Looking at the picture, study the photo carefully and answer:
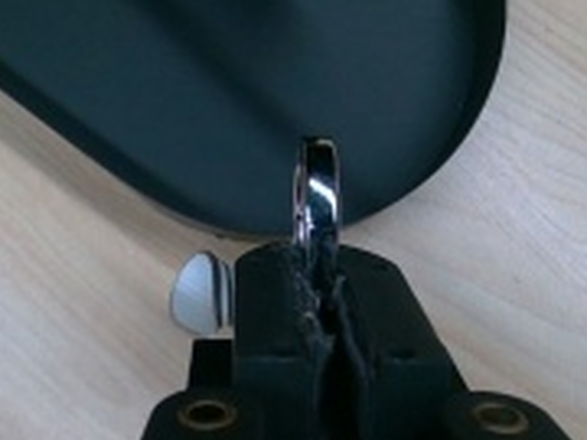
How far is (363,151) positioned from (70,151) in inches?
4.19

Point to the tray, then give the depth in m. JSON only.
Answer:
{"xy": [216, 24], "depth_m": 0.264}

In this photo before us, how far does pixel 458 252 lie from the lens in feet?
0.863

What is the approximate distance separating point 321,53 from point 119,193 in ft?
0.294

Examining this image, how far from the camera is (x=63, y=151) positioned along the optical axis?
0.839 ft

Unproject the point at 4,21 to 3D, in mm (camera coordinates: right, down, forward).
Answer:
(-106, -72, 259)

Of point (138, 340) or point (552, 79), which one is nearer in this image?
point (138, 340)

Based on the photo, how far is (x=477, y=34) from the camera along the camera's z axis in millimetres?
266

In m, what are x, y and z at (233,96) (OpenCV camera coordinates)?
(-0.022, -0.045, 0.262)

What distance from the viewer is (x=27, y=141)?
0.838 ft

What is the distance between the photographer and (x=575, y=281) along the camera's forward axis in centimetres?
26.5

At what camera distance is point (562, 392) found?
0.851 ft

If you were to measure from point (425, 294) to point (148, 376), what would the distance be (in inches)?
4.11

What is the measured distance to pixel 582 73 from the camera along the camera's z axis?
27.6cm

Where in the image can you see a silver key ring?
[314, 190]

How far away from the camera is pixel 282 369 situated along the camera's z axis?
7.6 centimetres

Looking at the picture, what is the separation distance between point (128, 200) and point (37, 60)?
0.201 ft

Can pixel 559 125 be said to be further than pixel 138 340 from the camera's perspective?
Yes
